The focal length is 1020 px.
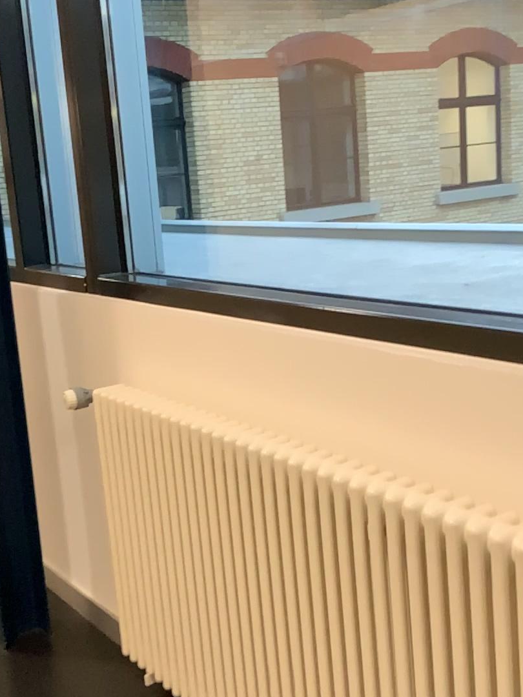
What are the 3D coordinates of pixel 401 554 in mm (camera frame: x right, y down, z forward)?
(226, 335, 1684)

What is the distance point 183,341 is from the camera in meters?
2.41

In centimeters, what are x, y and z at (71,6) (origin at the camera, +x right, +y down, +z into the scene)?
(-50, -91, 270)

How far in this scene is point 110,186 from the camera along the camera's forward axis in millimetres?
2831

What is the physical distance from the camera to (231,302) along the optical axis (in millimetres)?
2215

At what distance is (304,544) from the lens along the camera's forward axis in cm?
191

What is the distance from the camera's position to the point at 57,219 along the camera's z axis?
2.86 m

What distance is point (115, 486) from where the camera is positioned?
2596 mm

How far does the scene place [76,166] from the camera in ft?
9.12

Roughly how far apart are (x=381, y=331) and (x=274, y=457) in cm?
32

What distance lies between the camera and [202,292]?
7.70 ft

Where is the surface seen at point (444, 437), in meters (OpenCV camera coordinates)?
(0.30, 0.15, 1.72)

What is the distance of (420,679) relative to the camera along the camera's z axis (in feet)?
5.57
